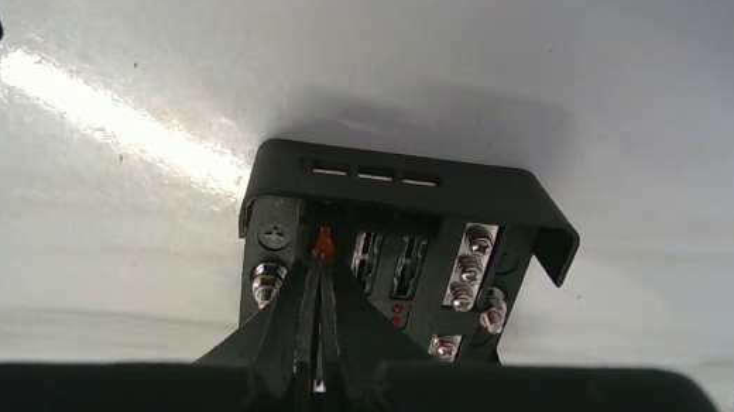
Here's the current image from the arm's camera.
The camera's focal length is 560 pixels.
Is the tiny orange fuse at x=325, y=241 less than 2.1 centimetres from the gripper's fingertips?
yep
